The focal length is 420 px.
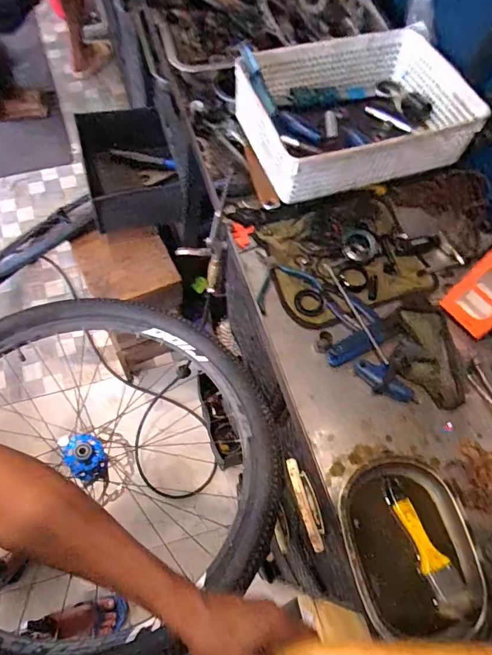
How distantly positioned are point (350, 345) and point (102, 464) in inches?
17.72

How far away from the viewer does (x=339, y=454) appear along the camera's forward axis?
549mm

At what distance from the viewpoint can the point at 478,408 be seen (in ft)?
1.93

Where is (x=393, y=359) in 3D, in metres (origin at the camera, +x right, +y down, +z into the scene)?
(0.199, 0.053, 0.592)

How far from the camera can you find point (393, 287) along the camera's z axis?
709mm

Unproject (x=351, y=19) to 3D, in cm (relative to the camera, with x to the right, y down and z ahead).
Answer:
(17.9, -52.2, 86.4)

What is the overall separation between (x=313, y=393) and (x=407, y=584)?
26.2 cm

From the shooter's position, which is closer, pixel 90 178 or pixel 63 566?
pixel 63 566

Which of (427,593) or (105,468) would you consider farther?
(105,468)

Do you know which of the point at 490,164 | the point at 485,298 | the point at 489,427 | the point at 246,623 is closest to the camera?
the point at 246,623

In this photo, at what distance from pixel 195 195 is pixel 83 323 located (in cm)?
54.4

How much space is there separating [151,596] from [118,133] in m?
1.19

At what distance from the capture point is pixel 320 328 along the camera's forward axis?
2.093 feet

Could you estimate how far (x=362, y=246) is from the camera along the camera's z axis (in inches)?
27.63

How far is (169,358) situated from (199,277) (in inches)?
11.83

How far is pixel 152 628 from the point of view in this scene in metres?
0.54

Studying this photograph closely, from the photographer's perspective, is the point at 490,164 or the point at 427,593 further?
the point at 490,164

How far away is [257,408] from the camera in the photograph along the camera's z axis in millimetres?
767

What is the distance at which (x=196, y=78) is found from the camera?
2.609 feet

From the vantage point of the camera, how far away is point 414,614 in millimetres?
453

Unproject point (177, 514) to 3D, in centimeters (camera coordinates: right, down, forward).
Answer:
(-22.1, 61.3, 125.4)

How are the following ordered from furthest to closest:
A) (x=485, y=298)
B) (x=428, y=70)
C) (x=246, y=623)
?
(x=428, y=70) → (x=485, y=298) → (x=246, y=623)

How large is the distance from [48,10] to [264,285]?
81.82 inches
